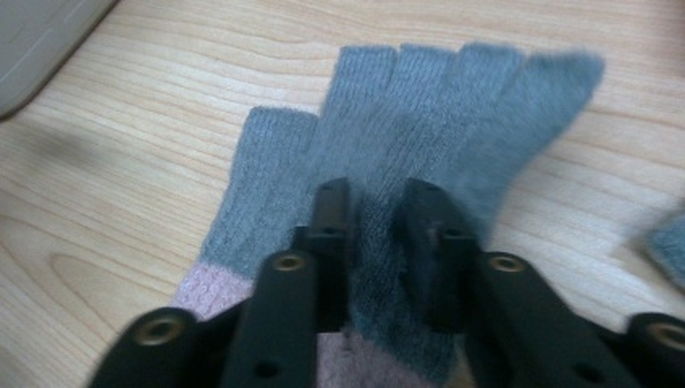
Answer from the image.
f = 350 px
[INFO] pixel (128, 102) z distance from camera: 166 millimetres
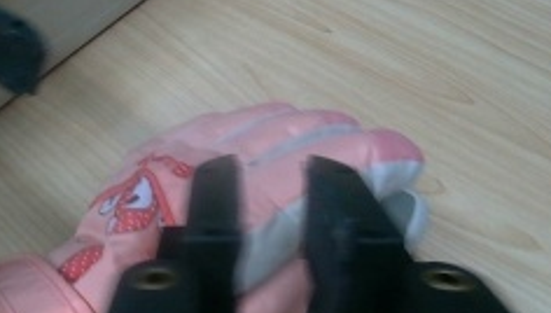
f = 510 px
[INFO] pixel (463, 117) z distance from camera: 301 millimetres
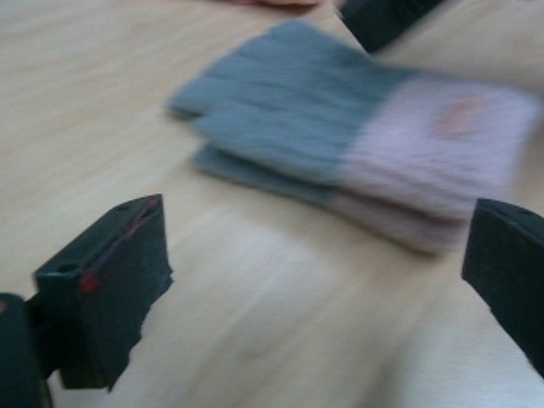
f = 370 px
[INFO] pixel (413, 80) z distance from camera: 171 millimetres
